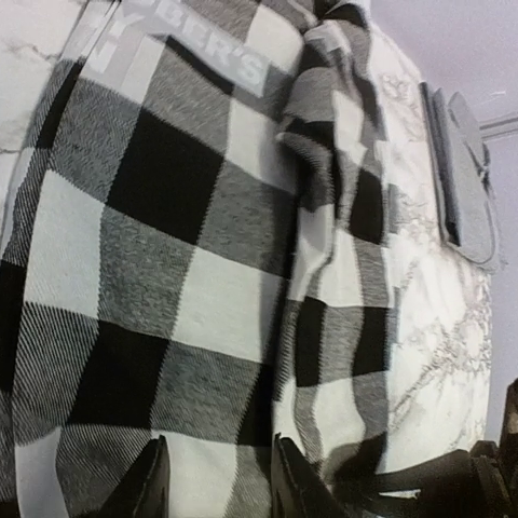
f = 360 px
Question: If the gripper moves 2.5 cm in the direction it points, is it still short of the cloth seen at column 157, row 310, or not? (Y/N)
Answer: Y.

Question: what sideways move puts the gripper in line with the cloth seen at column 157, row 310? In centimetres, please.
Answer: For the cloth seen at column 157, row 310: 2 cm left.

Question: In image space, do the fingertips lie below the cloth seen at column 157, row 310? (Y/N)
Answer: Y.

